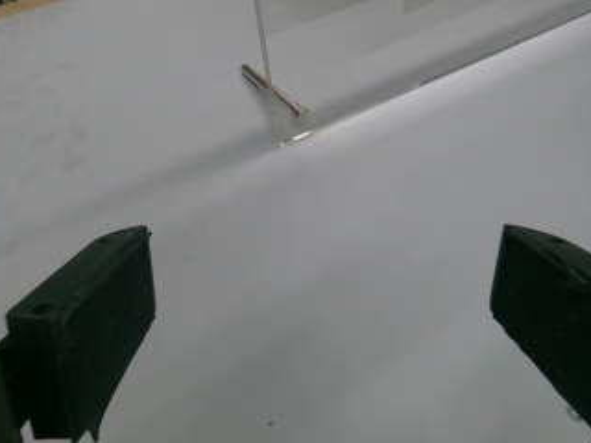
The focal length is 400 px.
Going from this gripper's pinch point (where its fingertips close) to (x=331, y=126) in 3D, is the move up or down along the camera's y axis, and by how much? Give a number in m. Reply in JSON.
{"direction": "up", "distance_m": 0.061}

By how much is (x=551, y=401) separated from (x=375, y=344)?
6.3 cm

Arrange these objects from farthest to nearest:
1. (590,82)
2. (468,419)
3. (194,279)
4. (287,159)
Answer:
(590,82) > (287,159) > (194,279) > (468,419)

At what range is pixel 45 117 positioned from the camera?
23.1 cm

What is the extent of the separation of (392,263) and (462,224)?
0.041m

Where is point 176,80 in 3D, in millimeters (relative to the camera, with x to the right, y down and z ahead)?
(-75, -89, 250)

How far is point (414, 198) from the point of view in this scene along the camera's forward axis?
7.75 inches

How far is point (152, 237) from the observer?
0.185 m

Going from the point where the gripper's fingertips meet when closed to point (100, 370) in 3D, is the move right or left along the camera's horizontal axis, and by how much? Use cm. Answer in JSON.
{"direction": "left", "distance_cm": 4.1}

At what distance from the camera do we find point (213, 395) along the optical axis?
0.146 metres

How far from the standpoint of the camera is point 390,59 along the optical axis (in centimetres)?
26.0

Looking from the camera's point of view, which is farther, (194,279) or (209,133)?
(209,133)

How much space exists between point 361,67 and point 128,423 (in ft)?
0.753

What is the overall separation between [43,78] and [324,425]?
26.3cm

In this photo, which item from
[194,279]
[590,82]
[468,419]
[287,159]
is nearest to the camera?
[468,419]

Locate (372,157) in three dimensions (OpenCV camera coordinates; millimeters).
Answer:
(40, -33, 212)

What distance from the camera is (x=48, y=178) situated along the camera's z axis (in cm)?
20.5

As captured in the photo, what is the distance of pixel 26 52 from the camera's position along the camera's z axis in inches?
10.53

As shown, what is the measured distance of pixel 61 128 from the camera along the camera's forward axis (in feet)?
0.741

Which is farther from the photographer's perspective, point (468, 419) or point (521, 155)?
point (521, 155)

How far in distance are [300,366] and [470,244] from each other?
0.307 feet

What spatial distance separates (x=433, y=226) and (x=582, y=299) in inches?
4.60

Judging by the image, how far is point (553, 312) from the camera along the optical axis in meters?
0.079

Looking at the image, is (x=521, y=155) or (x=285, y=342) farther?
(x=521, y=155)

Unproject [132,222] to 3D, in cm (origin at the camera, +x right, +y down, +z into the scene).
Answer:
(-7.8, 0.0, 18.9)

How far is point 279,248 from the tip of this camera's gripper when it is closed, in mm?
69

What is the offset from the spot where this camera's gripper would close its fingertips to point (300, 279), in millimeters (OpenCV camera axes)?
(-3, 17, 58)
